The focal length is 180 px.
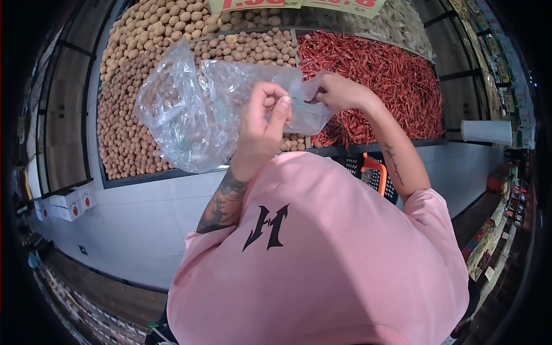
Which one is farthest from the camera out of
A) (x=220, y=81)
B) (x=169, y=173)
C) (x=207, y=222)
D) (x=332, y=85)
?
(x=169, y=173)

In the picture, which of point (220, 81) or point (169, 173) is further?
point (169, 173)

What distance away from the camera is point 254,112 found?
0.703 feet

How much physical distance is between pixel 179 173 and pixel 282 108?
401 mm

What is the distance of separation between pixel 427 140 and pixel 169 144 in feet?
3.142

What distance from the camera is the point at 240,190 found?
0.292 m

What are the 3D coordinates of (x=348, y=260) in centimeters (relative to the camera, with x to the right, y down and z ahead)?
(7.2, 9.7, 16.0)

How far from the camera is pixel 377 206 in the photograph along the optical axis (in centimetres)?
23.1

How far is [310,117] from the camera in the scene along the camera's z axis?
29.6cm

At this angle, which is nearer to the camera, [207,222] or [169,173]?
[207,222]

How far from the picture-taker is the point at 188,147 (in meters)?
0.353

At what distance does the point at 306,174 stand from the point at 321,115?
0.398ft

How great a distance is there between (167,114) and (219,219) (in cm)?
26.8

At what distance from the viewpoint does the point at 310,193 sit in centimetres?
28.8

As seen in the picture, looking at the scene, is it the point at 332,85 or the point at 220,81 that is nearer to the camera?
the point at 332,85

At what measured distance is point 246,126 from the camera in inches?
8.89

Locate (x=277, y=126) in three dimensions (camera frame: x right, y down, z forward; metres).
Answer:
(-0.004, -0.057, 0.227)

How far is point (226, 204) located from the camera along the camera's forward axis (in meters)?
0.306

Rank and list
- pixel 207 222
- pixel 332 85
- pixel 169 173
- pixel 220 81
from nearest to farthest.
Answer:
pixel 332 85 < pixel 207 222 < pixel 220 81 < pixel 169 173

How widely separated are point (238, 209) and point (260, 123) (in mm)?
186

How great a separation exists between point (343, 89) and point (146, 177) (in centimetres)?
60.9

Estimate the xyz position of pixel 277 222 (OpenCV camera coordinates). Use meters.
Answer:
(-0.004, 0.069, 0.223)

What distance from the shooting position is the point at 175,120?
1.168 ft
